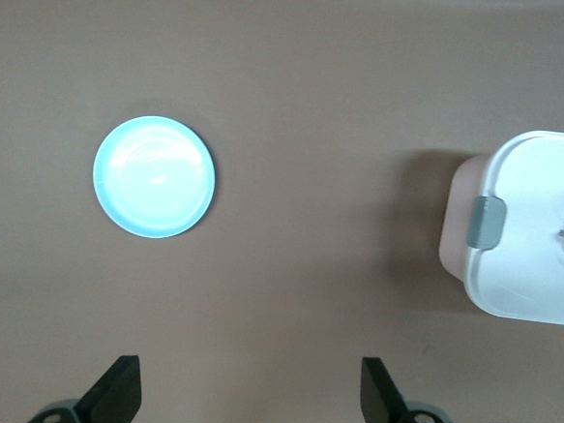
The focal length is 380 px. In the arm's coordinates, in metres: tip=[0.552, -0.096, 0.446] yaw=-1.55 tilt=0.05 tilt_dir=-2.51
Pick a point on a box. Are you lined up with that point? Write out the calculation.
Box: at (528, 227)
Going straight down, the gripper lands at: (260, 239)
Offset right in the picture ~ 0.333 m
Offset up in the picture ~ 0.029 m
Picture right, in the arm's axes = (cos(yaw), sin(yaw)) = (cos(-1.55), sin(-1.55)) = (0.021, -1.000)
Picture up, in the arm's axes = (-sin(yaw), cos(yaw)) = (1.000, 0.021)
Move = offset right * picture right + offset up * picture up = 0.333 * (0.021, -1.000) + 0.029 * (1.000, 0.021) = (0.036, -0.332) m
Target = tip + move = (0.552, -0.096) + (0.036, -0.332) = (0.588, -0.428) m
Length of the move = sqrt(0.036**2 + (-0.332)**2) = 0.334 m
Lined up (within 0.02 m)? 0.334 >= 0.02, so no
